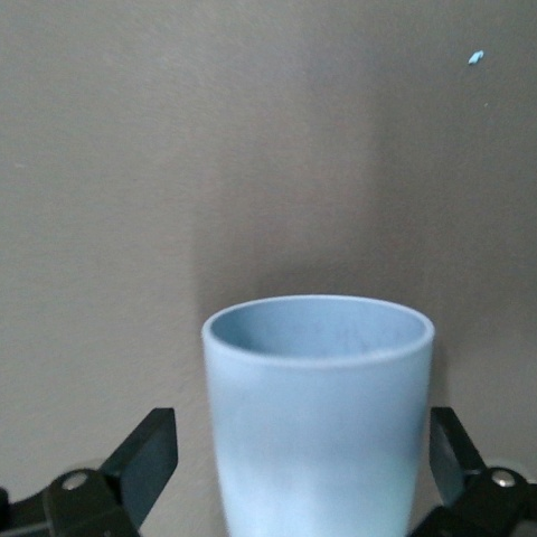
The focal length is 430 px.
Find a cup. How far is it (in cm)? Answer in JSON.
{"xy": [317, 377], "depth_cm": 12.0}
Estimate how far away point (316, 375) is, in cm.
12.0
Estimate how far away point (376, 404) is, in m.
0.13
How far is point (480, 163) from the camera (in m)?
0.19
